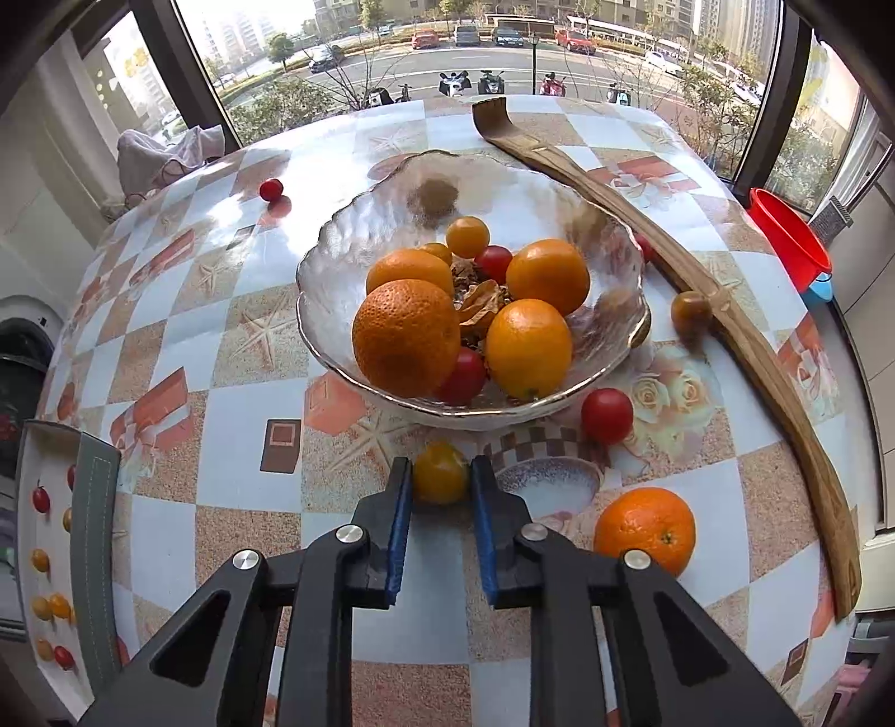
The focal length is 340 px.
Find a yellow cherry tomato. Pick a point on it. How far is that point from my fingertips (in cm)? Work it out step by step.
Where the fingertips would meet: pixel (441, 476), depth ~ 12.9 cm
Yellow cherry tomato: pixel (439, 471), depth ~ 11.6 cm
Forward = object depth - fingertip depth = 11.6 - 12.9 = -1.3 cm
Right of the fingertips ~ -0.1 cm
Down from the fingertips ~ -0.6 cm
Total distance = sqrt(forward**2 + right**2 + down**2) = sqrt((-1.3)**2 + (-0.1)**2 + (-0.6)**2) = 1.4 cm
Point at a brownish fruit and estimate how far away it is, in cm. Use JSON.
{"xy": [691, 314], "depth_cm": 12.9}
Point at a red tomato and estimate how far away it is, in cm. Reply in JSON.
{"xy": [272, 189], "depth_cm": 22.1}
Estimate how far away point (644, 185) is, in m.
0.190
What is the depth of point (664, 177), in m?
0.193
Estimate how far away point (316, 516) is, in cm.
12.9
